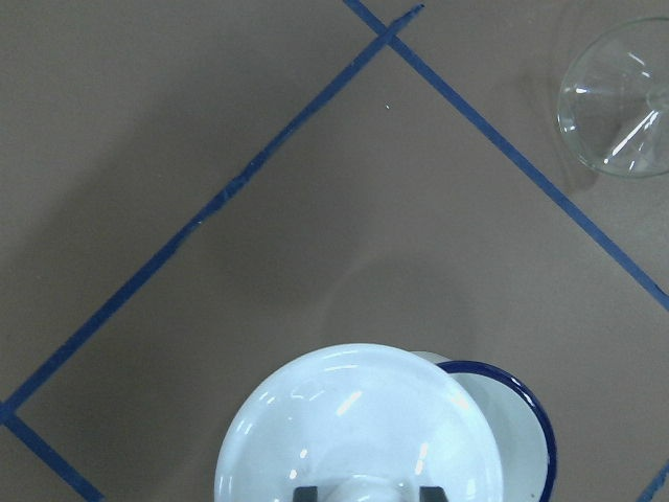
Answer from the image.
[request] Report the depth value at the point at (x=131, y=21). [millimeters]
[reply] The point at (x=131, y=21) sits about 365 mm away.
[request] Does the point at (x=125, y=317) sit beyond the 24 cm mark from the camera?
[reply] yes
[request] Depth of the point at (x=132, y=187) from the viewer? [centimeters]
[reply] About 35.3 cm.
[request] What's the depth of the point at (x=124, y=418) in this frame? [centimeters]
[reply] About 33.9 cm from the camera.
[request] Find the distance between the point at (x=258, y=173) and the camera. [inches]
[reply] 14.3 in.
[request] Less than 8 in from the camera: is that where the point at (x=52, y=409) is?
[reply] no
